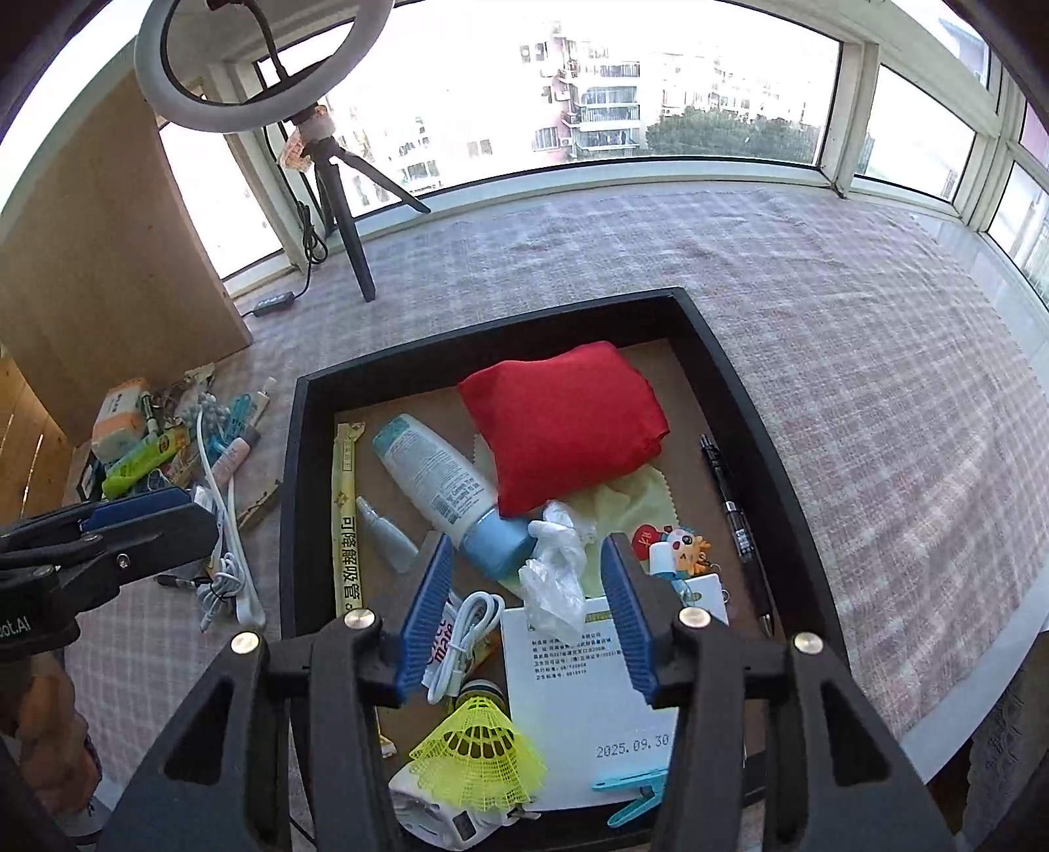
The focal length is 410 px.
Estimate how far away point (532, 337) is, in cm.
29.5
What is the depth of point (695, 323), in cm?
26.5
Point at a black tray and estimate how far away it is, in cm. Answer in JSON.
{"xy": [657, 314], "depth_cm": 29.6}
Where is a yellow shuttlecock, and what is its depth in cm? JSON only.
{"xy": [478, 764], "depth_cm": 15.4}
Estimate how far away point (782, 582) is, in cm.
19.6
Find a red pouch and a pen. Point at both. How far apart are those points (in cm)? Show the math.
Red pouch: at (573, 421), depth ≈ 23.9 cm
Pen: at (741, 533), depth ≈ 22.5 cm
Gap across the image ≈ 12.8 cm
Depth gap = 23.9 - 22.5 = 1.4 cm
Straight-line distance = √(gap across the image² + depth gap²) = √(12.8² + 1.4²) = 12.9 cm
